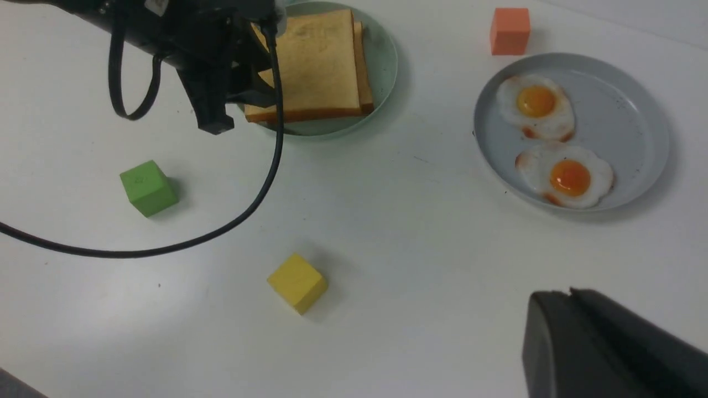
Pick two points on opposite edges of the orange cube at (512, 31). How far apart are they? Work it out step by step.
True size ≈ 4.0 cm
Endpoints: (490, 31), (530, 31)
Size in the image = 530 − 490 = 40 px
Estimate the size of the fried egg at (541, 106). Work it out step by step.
True size ≈ 7.6 cm
Endpoints: (497, 102), (572, 110)
Size in the image = √((572 − 497)² + (110 − 102)²) = 75 px
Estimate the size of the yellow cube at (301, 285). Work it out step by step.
True size ≈ 4.3 cm
Endpoints: (280, 266), (316, 299)
Size in the image = √((316 − 280)² + (299 − 266)²) = 49 px
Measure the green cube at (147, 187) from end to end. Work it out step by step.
True size ≈ 4.8 cm
Endpoints: (136, 166), (159, 211)
Size in the image = √((159 − 136)² + (211 − 166)²) = 51 px
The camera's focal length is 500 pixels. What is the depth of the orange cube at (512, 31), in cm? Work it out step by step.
Depth = focal length × true size ÷ size in the image = 500 × 4.0 ÷ 40 = 50.0 cm
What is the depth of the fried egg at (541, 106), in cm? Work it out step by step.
Depth = focal length × true size ÷ size in the image = 500 × 7.6 ÷ 75 = 50.7 cm
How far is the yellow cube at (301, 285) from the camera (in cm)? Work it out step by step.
Depth = focal length × true size ÷ size in the image = 500 × 4.3 ÷ 49 = 43.9 cm
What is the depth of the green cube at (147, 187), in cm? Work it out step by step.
Depth = focal length × true size ÷ size in the image = 500 × 4.8 ÷ 51 = 47.1 cm
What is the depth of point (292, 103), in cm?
49.8
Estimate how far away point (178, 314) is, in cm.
45.7
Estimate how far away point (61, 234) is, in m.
0.49
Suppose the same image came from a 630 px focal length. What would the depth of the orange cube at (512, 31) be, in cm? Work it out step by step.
Depth = focal length × true size ÷ size in the image = 630 × 4.0 ÷ 40 = 63.0 cm
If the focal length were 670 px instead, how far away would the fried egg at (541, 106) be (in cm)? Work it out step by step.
Depth = focal length × true size ÷ size in the image = 670 × 7.6 ÷ 75 = 67.9 cm
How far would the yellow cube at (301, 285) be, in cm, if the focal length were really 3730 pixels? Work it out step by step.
Depth = focal length × true size ÷ size in the image = 3730 × 4.3 ÷ 49 = 327.3 cm
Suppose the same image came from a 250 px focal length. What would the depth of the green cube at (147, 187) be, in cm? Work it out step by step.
Depth = focal length × true size ÷ size in the image = 250 × 4.8 ÷ 51 = 23.5 cm
